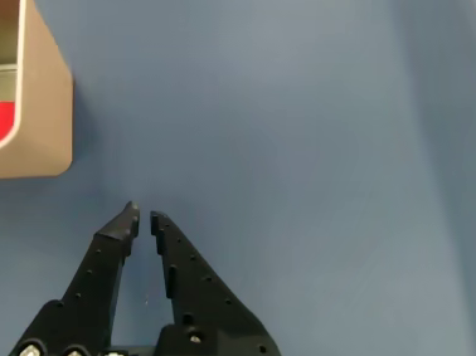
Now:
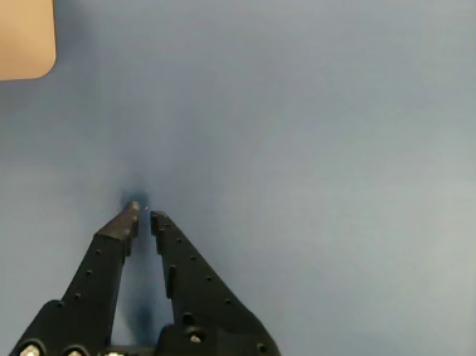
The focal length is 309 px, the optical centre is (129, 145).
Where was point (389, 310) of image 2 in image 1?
out of view
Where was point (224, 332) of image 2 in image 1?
on the gripper
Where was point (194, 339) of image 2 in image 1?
on the gripper
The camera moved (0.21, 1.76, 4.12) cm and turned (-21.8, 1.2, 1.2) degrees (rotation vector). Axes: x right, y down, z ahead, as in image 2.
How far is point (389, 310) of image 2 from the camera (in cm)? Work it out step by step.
Match in image 1: out of view, so can't triangulate
Depth by eye ≈ 15.2 cm
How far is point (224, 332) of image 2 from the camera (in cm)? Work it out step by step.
Match in image 1: it moves with the camera, so can't triangulate
Depth by eye ≈ 8.1 cm
